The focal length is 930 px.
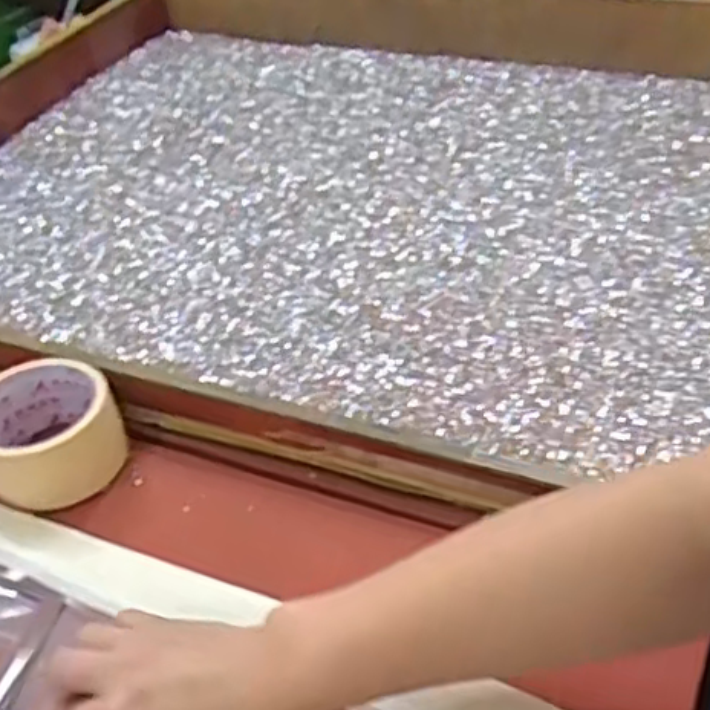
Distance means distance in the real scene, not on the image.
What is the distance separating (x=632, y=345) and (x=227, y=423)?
281 millimetres

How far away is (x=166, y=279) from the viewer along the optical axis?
0.78 metres

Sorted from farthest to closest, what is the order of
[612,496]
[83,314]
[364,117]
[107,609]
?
[364,117], [83,314], [107,609], [612,496]

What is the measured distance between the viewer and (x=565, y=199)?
0.80 metres

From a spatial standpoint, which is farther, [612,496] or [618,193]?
[618,193]

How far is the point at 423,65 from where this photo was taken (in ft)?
3.29

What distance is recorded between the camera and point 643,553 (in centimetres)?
35.7

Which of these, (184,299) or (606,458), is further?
(184,299)

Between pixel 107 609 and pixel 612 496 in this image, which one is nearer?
pixel 612 496

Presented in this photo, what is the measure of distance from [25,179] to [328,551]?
0.57 metres

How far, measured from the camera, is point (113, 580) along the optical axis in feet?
1.78

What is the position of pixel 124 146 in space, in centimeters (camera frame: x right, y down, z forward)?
(-22.4, -20.1, 95.7)

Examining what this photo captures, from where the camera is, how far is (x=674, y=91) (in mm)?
898

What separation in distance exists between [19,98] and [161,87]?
144 millimetres

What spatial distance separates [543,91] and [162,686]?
69.7 cm

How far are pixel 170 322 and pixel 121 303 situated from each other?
2.12 inches

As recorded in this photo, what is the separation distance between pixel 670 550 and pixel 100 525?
0.36m

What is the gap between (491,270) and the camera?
72.8cm

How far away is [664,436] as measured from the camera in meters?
0.57

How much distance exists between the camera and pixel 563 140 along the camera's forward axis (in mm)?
874

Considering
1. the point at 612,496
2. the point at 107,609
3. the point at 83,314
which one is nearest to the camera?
the point at 612,496

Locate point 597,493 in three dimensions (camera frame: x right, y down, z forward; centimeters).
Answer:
(10.0, 5.7, 37.5)

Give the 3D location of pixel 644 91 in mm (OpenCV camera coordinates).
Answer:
(275, -246, 901)
